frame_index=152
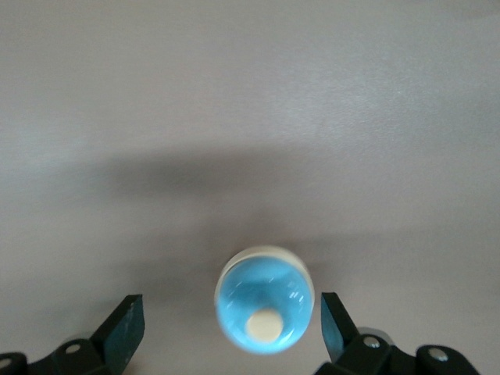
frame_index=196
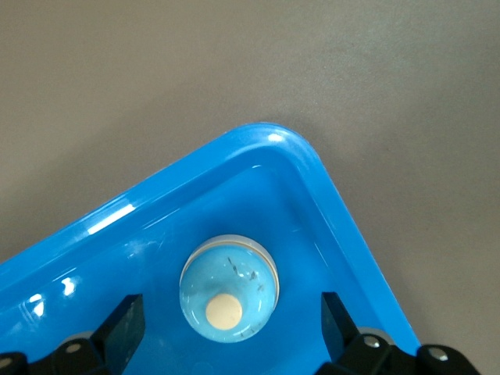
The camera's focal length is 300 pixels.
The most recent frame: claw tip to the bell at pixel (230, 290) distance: 0.2 inches
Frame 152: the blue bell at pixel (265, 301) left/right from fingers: 0.7 inches to the right
